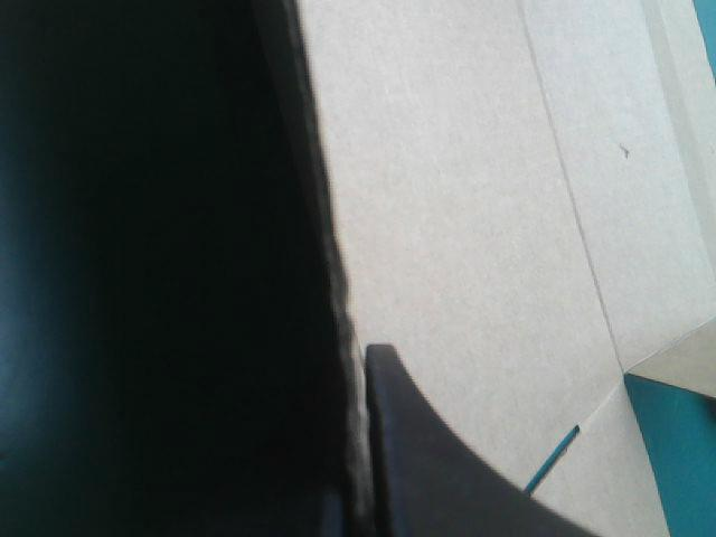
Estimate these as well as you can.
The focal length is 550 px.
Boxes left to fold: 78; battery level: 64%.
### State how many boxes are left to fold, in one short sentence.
There are 78 boxes left to fold.

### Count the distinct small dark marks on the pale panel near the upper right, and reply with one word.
One

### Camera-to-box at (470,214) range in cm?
22

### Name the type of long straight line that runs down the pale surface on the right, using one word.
Crease

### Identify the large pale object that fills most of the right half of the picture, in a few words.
Opened cardboard box

